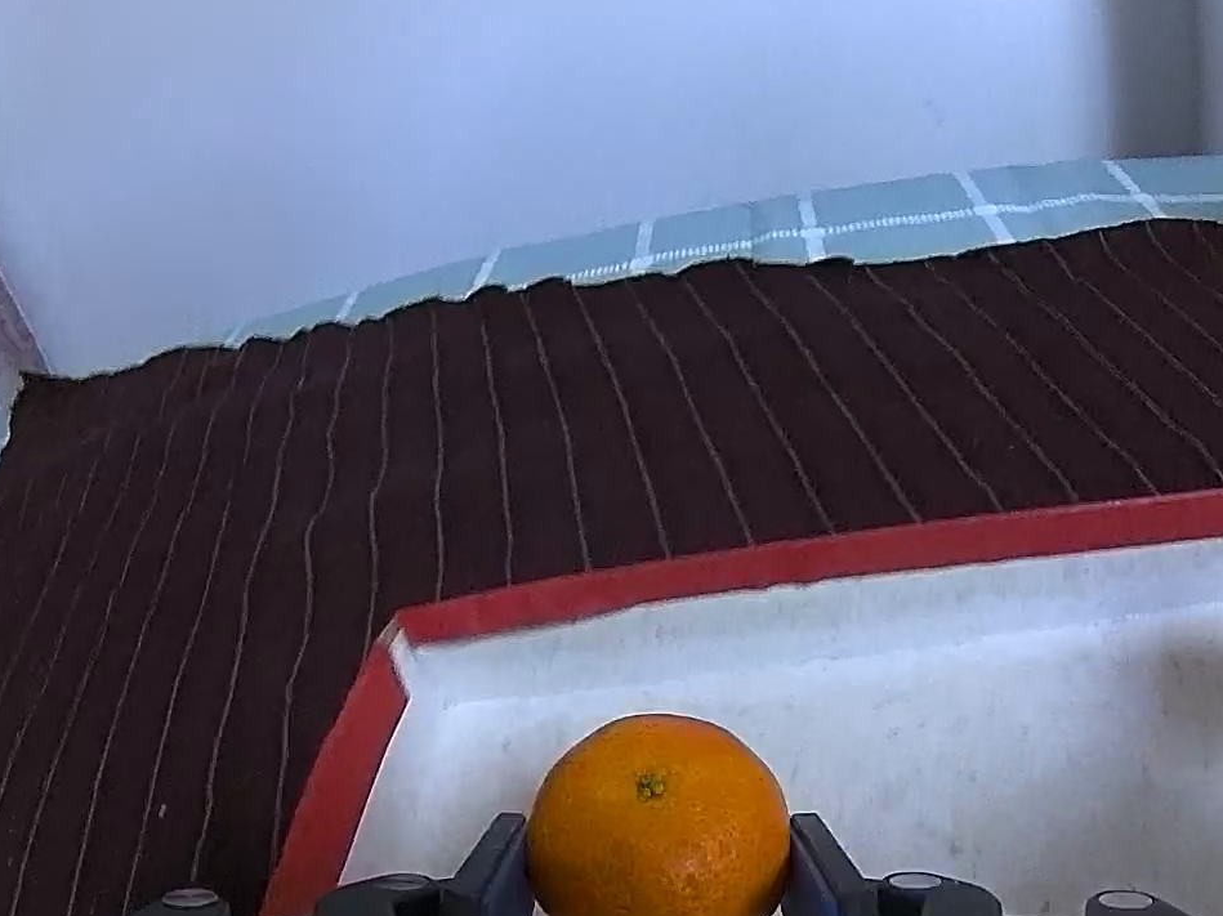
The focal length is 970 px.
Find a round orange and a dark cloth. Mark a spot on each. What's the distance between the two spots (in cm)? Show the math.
Round orange: pixel (655, 831), depth ~ 12.6 cm
Dark cloth: pixel (97, 715), depth ~ 29.3 cm
Gap across the image ~ 19.4 cm
Depth gap = 29.3 - 12.6 = 16.7 cm
Straight-line distance = sqrt(gap across the image**2 + depth gap**2) = sqrt(19.4**2 + 16.7**2) = 25.6 cm
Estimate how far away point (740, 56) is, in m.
0.653
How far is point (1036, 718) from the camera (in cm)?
21.0
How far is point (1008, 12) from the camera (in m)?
0.586
